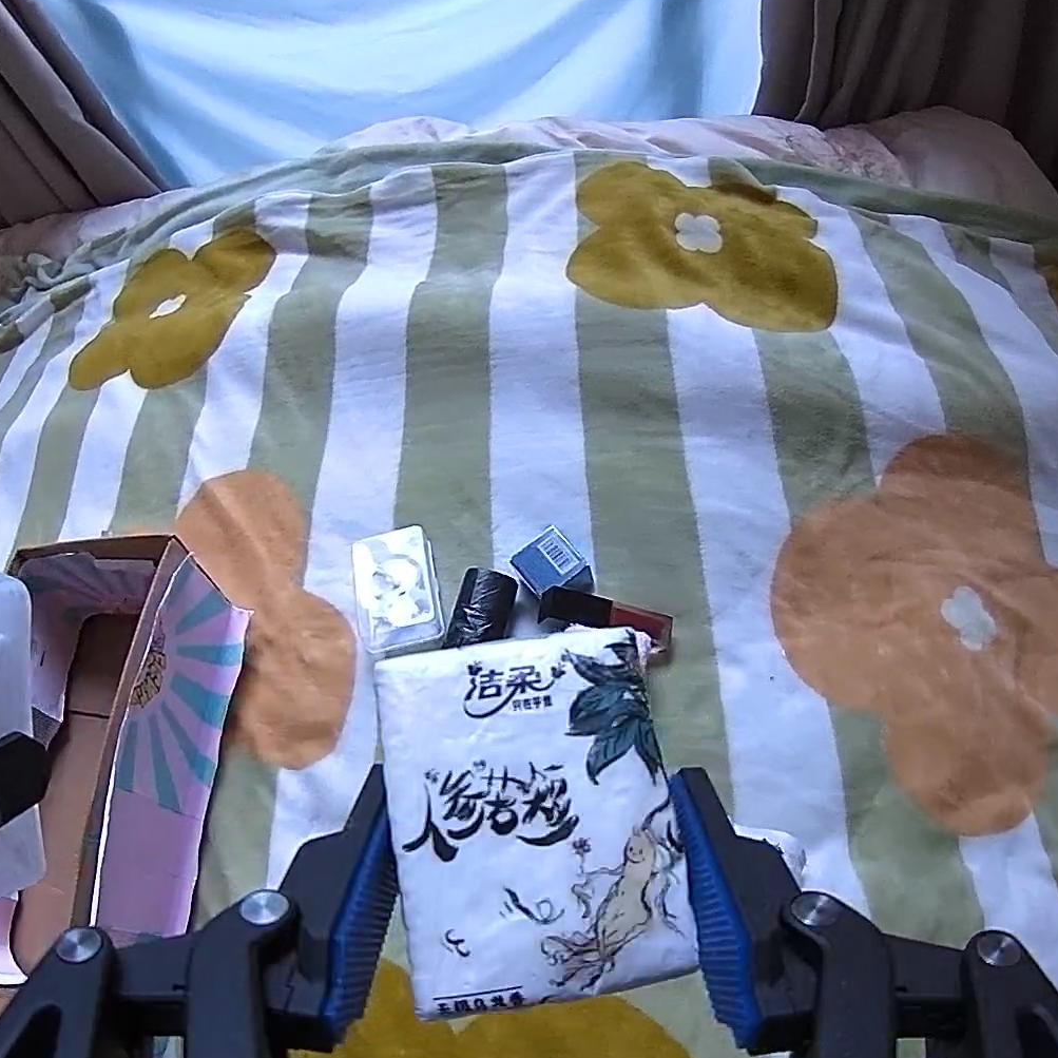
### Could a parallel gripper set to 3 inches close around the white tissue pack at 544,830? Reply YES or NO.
YES

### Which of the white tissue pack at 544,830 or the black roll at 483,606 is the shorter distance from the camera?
white tissue pack

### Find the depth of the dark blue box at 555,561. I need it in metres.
0.405

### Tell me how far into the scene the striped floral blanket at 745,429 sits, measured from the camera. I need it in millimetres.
438

